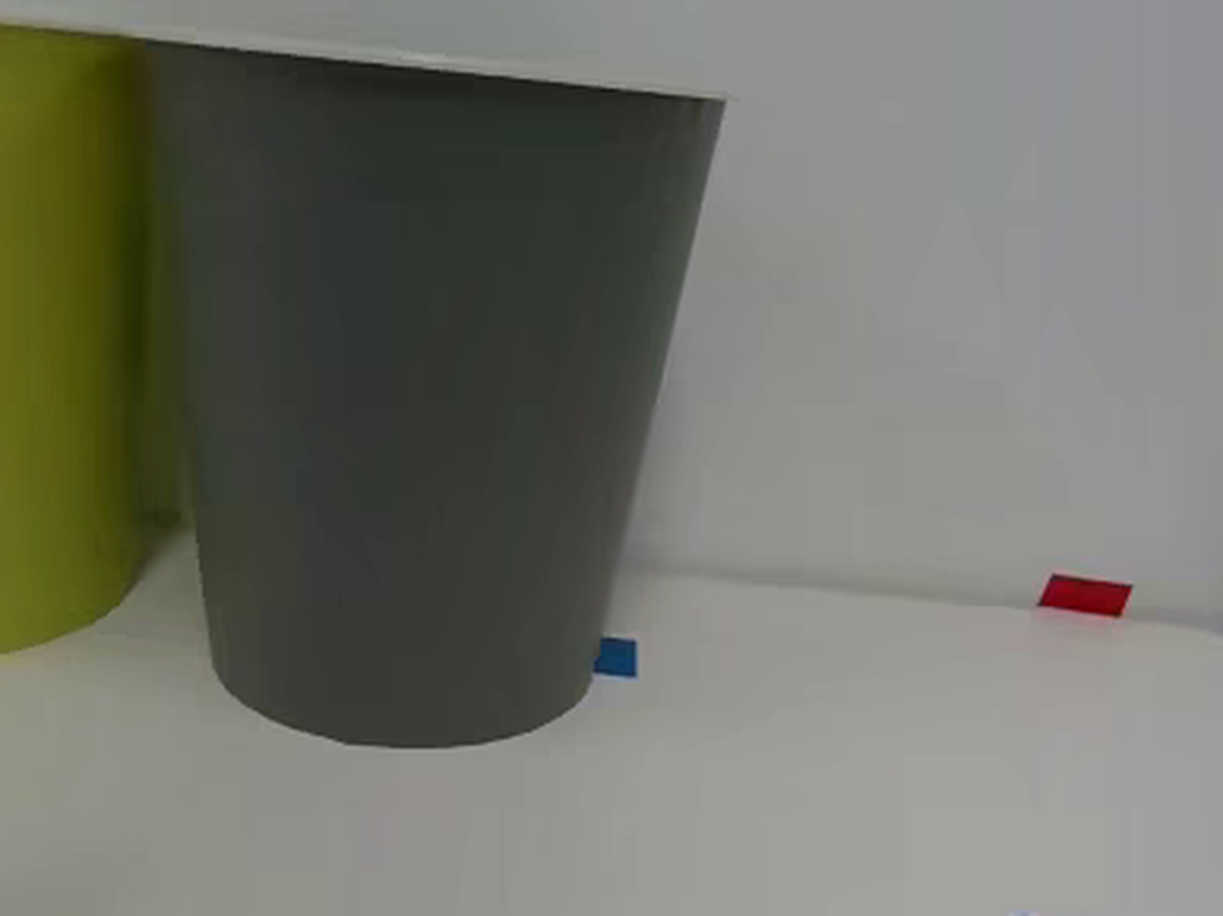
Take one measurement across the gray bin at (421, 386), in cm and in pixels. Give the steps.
Physical size ≈ 16.2 cm
Opposite edges: (188, 385), (647, 432)
Apparent size = √((647 - 188)² + (432 - 385)²) = 461 px
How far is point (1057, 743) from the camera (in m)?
0.509
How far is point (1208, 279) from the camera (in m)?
0.580
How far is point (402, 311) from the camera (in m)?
0.373
